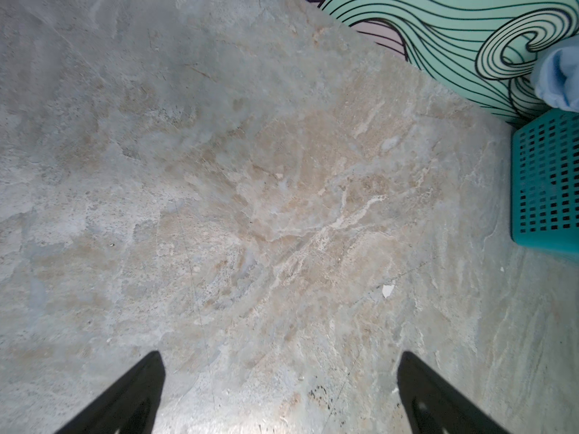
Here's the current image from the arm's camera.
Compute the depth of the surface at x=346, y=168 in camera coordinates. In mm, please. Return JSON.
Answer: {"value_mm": 305}
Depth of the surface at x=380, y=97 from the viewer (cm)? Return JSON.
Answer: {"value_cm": 34.2}
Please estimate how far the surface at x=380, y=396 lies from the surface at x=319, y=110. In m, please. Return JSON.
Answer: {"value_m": 0.327}
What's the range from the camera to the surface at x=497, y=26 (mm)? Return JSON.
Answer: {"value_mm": 337}
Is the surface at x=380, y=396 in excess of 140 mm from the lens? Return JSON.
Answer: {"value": true}
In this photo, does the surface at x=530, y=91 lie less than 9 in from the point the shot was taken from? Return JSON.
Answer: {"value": false}
